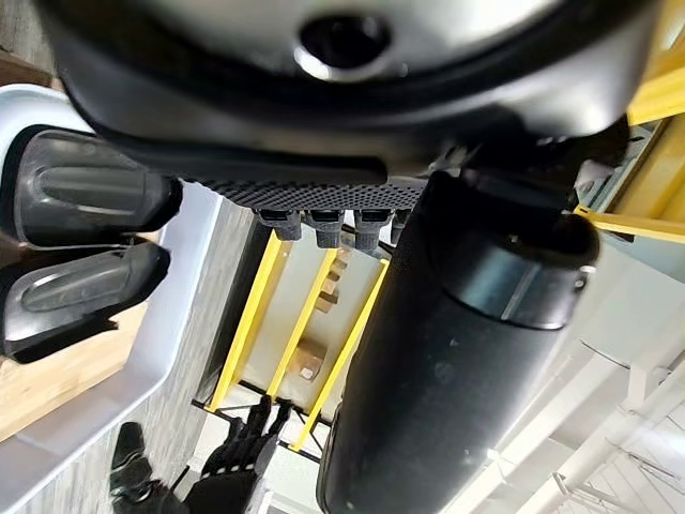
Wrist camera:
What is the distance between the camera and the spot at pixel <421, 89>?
~4.5 centimetres
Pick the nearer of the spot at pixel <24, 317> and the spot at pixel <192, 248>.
the spot at pixel <24, 317>
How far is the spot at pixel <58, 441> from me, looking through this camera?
~52.7 centimetres
